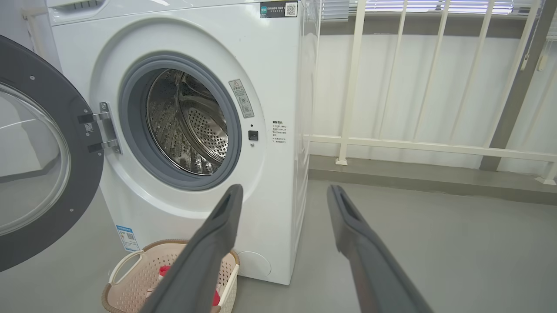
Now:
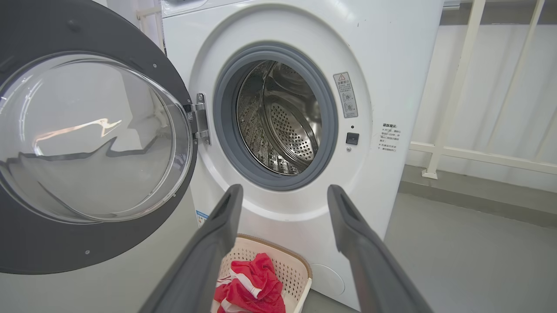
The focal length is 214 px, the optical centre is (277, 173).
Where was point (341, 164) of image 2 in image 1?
[249, 159]
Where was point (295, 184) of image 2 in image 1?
[212, 182]
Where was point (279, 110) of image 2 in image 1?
[198, 114]
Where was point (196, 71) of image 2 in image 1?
[95, 79]
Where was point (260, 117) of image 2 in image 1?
[178, 122]
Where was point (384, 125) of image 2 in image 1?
[273, 122]
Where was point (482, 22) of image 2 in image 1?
[364, 33]
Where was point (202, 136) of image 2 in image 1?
[110, 146]
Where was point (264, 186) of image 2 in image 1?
[183, 188]
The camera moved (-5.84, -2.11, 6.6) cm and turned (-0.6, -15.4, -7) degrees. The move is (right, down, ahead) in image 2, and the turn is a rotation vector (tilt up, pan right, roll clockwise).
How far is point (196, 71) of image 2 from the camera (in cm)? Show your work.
Match in image 1: (95, 79)
Lens distortion: too large to triangulate
Depth ~ 54.0 cm
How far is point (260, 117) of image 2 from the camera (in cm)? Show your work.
Match in image 1: (178, 122)
Lens distortion: small
With the camera's turn undone = (178, 122) rotated by (0.6, 15.4, 7) degrees = (248, 116)
Shift in x = 248 - 260 = -12 px
Pixels from centre = 248 - 277 = -29 px
Depth = (focal length * move right - pixels from centre * move ahead) / shift = (214 * (-5.84) - (-29) * 6.6) / (-12) = (-1249.76 - (-191.4)) / (-12) = -1058.36 / (-12) = 88.2 cm
